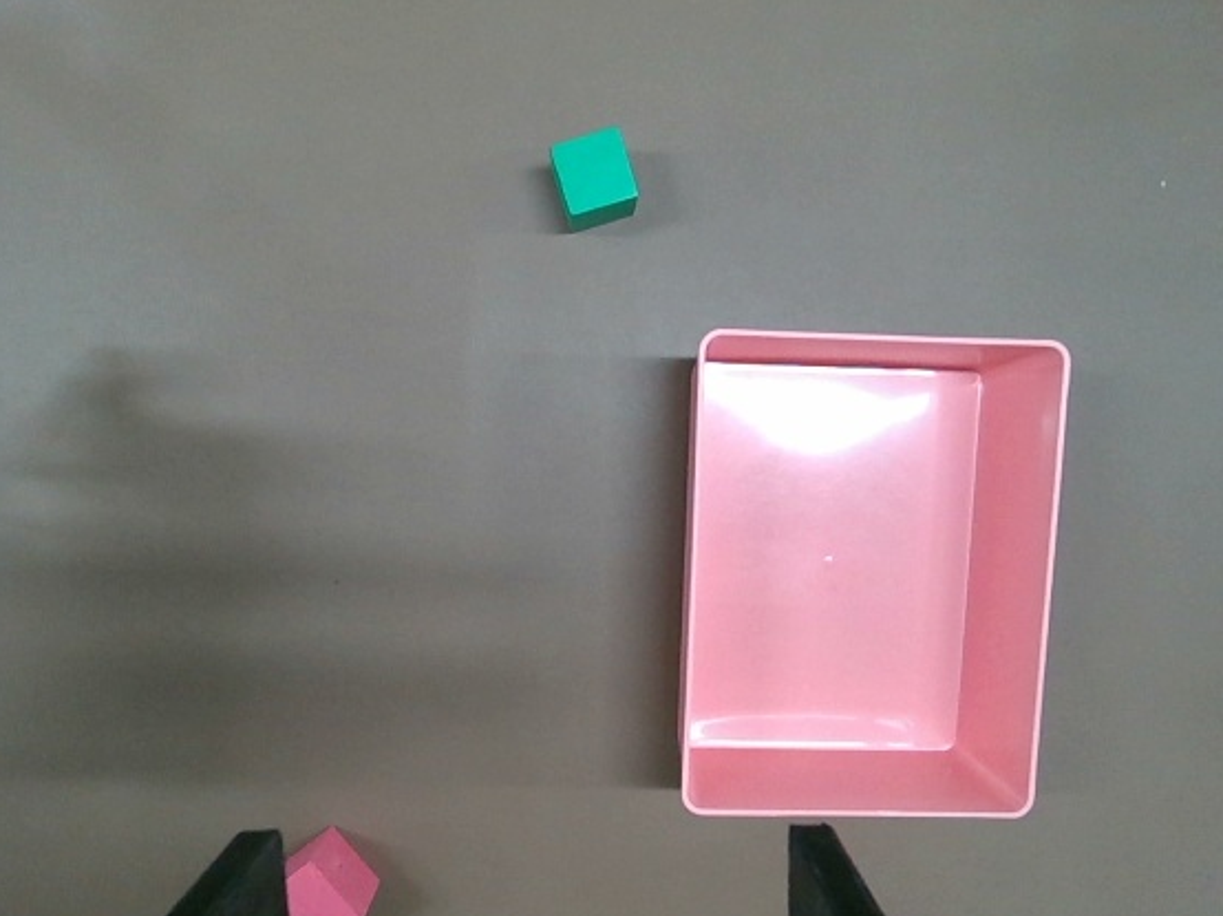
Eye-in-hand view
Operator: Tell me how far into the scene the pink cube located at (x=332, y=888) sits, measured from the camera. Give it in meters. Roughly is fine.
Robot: 0.61 meters.
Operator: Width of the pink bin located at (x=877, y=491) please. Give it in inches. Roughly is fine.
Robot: 10 inches.
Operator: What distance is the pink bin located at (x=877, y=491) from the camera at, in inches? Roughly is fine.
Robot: 26 inches.
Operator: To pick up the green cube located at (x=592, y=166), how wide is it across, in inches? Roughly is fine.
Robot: 2 inches.
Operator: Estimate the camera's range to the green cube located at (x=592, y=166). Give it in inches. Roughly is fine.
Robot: 23 inches.
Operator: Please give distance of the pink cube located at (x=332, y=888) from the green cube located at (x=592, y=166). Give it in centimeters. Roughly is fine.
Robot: 54 centimeters.
